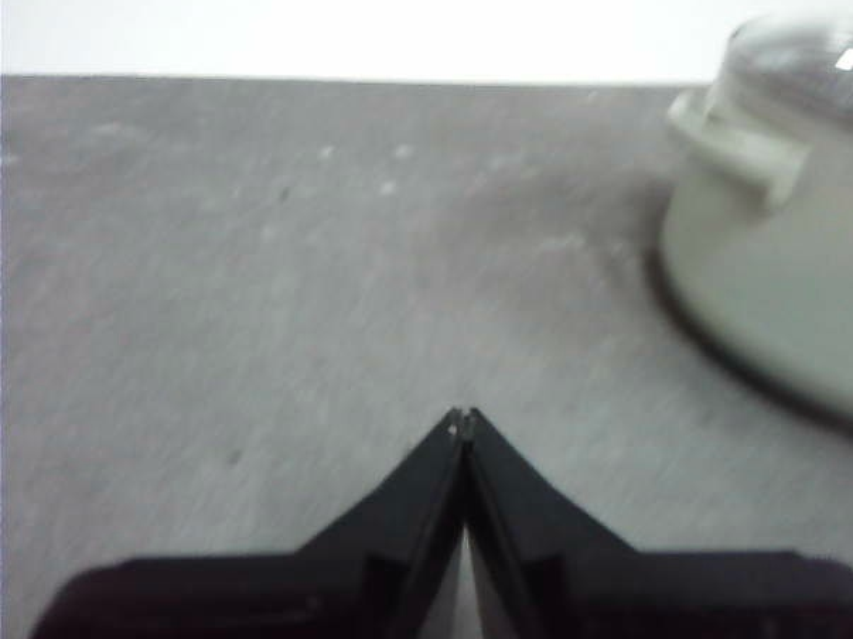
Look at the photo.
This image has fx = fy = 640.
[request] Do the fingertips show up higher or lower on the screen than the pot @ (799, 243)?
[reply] The fingertips are lower in the image.
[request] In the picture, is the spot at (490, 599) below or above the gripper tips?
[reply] The spot at (490, 599) appears below the gripper tips in the picture.
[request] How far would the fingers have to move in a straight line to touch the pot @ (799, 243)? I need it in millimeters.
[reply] About 215 millimeters straight-line.
